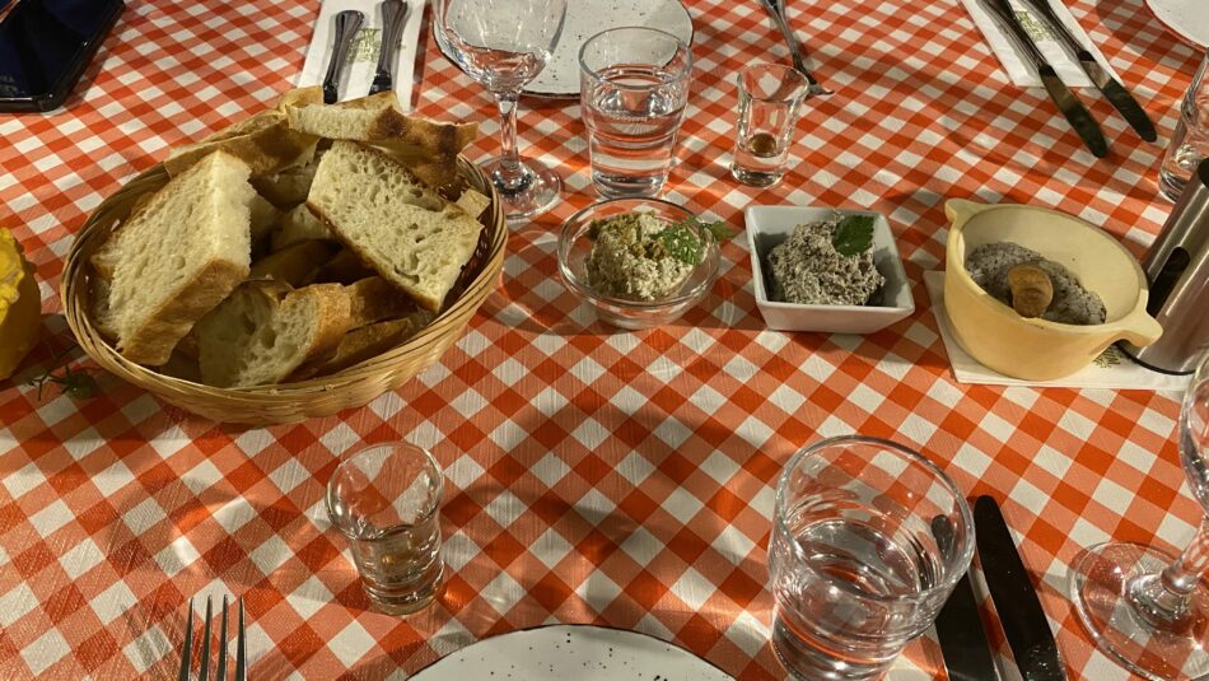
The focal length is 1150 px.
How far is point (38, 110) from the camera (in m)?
0.806
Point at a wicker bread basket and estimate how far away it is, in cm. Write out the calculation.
Pixel: (283, 393)
Edge pixels: (73, 329), (474, 313)
Size in pixels = √((474 - 73)² + (329 - 313)²) = 401 px
True size ≈ 19.7 cm
Distance from the camera = focal length · true size / size in pixels = 1150 · 19.7 / 401 = 56.5 cm
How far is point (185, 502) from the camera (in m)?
0.575
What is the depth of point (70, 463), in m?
0.590
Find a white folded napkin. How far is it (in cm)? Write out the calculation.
Pixel: (1084, 378)
Edge pixels: (937, 325), (1181, 391)
Size in pixels = √((1181 - 937)² + (391 - 325)²) = 253 px
True size ≈ 14.1 cm
Distance from the camera = focal length · true size / size in pixels = 1150 · 14.1 / 253 = 64.1 cm
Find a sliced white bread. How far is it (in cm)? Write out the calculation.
Pixel: (178, 256)
Edge pixels: (122, 355), (237, 159)
Size in pixels = √((237 - 122)² + (355 - 159)²) = 227 px
True size ≈ 11.4 cm
Distance from the camera = focal length · true size / size in pixels = 1150 · 11.4 / 227 = 57.8 cm
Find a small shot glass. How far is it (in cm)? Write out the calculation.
Pixel: (391, 522)
Edge pixels: (376, 444), (407, 614)
Size in pixels = √((407 - 376)² + (614 - 444)²) = 173 px
True size ≈ 8.1 cm
Distance from the camera = focal length · true size / size in pixels = 1150 · 8.1 / 173 = 53.8 cm
